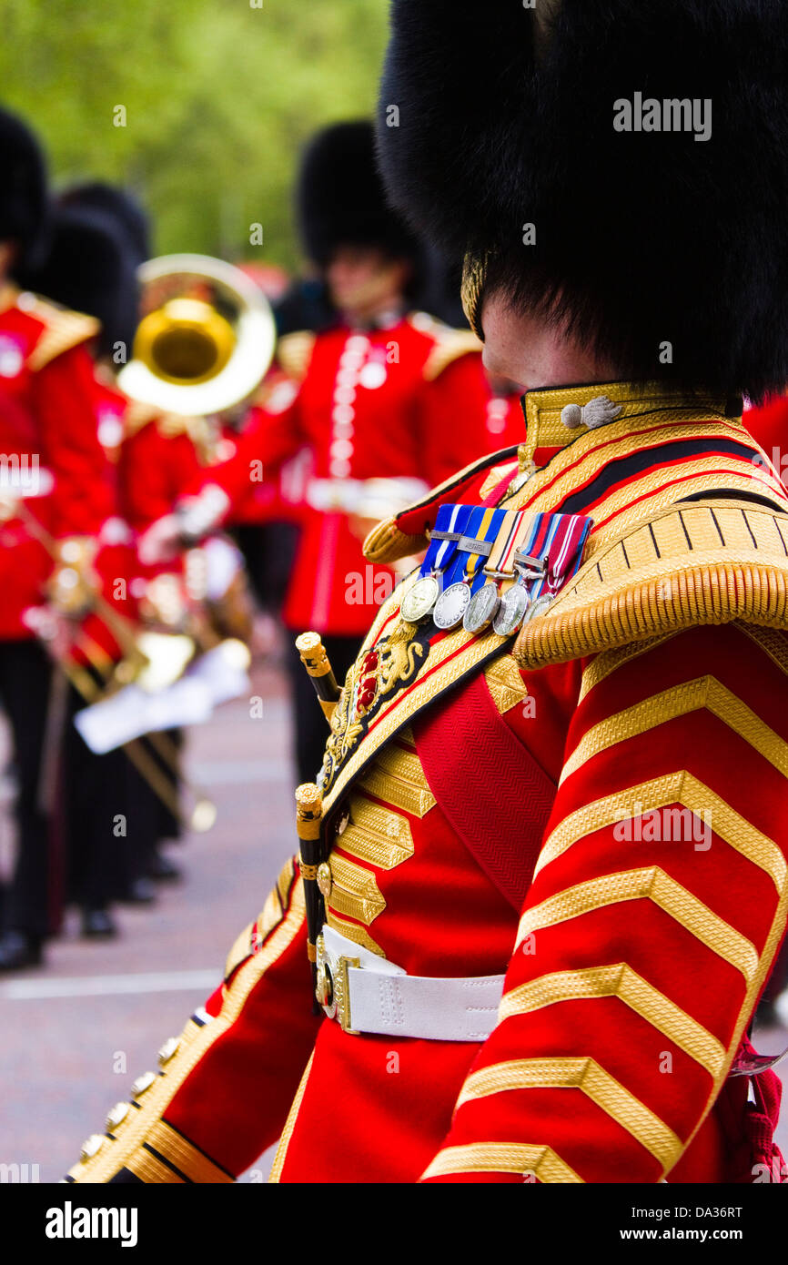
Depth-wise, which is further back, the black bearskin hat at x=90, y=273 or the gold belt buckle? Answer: Of the black bearskin hat at x=90, y=273 and the gold belt buckle, the one farther from the camera is the black bearskin hat.
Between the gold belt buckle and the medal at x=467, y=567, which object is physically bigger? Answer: Measured along its longest side, the larger of the medal at x=467, y=567 and the gold belt buckle is the medal.
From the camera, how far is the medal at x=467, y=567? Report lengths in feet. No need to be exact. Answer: The medal at x=467, y=567 is at a depth of 6 feet.
